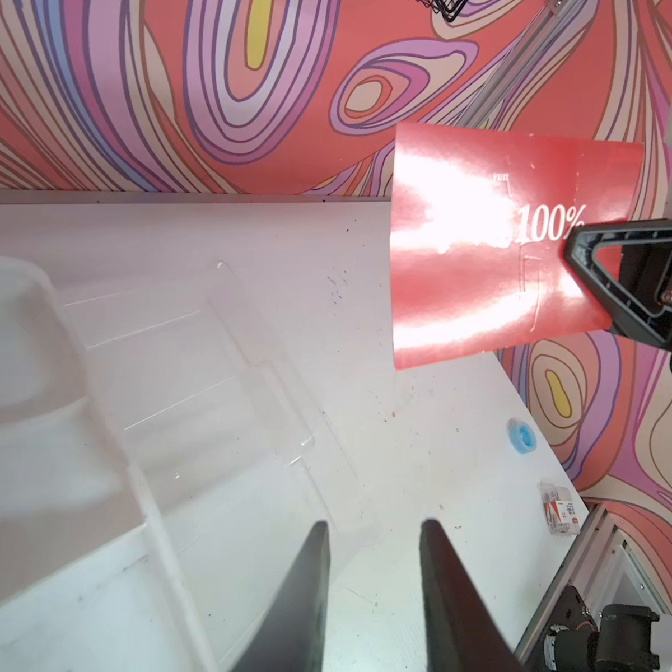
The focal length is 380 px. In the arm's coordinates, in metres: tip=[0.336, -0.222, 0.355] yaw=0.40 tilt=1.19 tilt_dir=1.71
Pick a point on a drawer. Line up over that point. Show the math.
Drawer: at (196, 377)
Going straight down, the gripper lands at: (163, 607)
Offset right in the image ≈ -0.028 m, after correcting for the viewing angle (in raw pixels, the point is right of the landing spot)
Offset up in the image ≈ 0.202 m
Image right, in the arm's axes = (cos(yaw), sin(yaw)) = (cos(0.40), sin(0.40)) = (0.921, 0.389)
Image up, in the arm's axes = (-sin(yaw), cos(yaw)) = (-0.389, 0.921)
Move = offset right · image right + offset up · image up = -0.028 · (0.921, 0.389) + 0.202 · (-0.389, 0.921) = (-0.104, 0.175) m
Goal = tip + move = (0.336, -0.222) + (-0.104, 0.175) = (0.232, -0.047) m
Length of the move = √((-0.104)² + 0.175²) = 0.204 m
Already lined up (within 0.02 m)? 0.204 ≥ 0.02, so no
